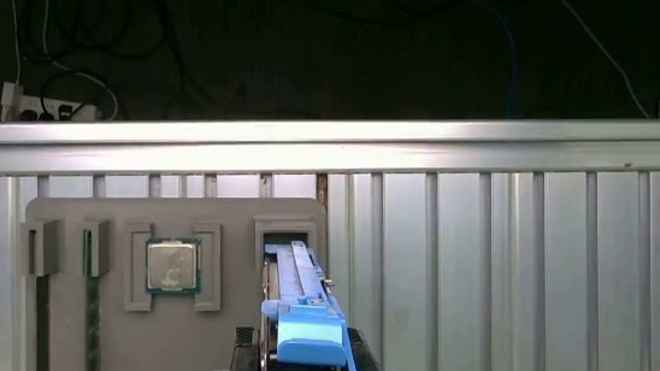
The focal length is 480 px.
Input: Let's figure out how wide the processor chip at [171, 259] is. I need it in cm. Leave out the unit.
Output: 3.5
